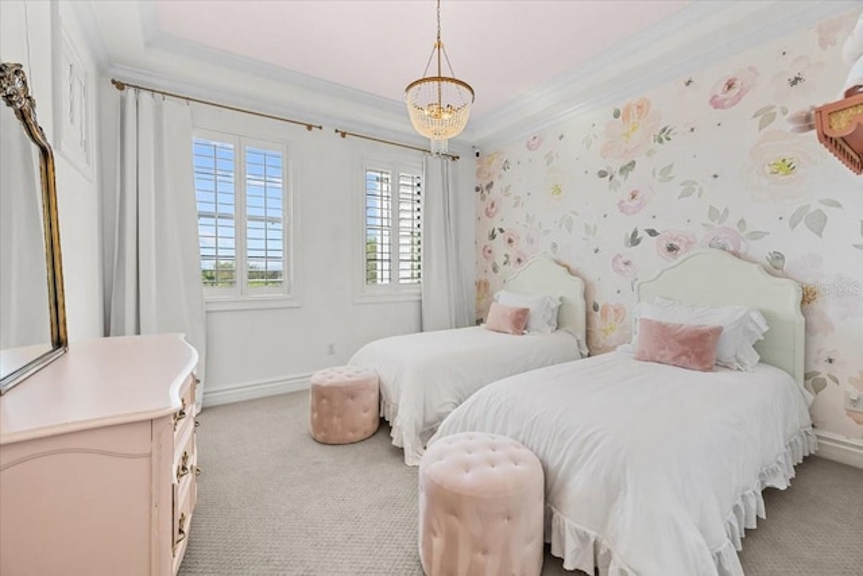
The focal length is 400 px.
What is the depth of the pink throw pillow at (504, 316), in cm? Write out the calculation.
Edges: (487, 315), (527, 322)
Real size ≈ 36.3 cm
Size in pixels = √((527 - 487)² + (322 - 315)²) = 41 px
Depth = focal length × real size / size in pixels = 400 × 36.3 / 41 = 354.1 cm
